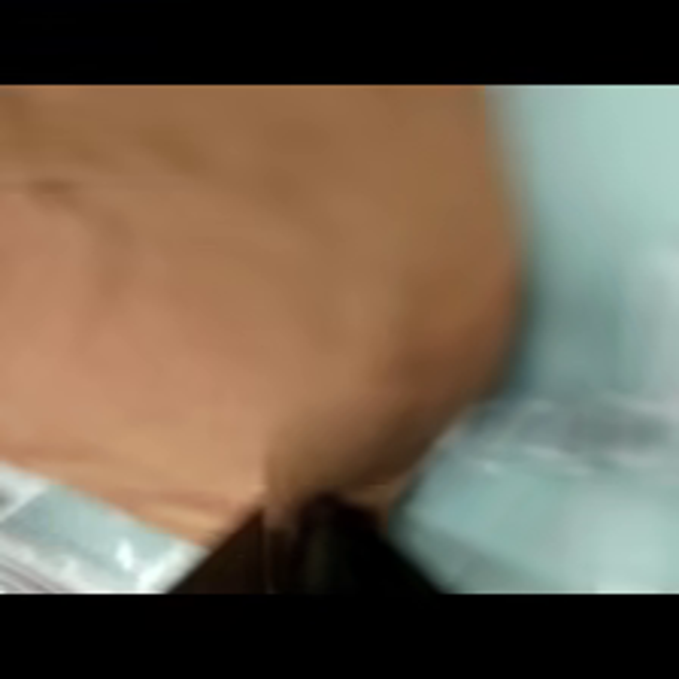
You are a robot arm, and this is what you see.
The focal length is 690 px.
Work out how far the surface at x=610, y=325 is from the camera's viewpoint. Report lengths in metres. 0.13 metres, roughly.
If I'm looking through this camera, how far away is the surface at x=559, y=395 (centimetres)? Estimated at 15 centimetres.
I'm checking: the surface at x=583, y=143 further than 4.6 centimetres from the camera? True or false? True
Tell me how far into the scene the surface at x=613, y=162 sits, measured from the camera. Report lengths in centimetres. About 11 centimetres from the camera.
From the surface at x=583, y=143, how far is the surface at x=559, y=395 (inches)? Best guess: 2 inches.
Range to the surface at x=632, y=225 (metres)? The surface at x=632, y=225 sits about 0.12 metres away.
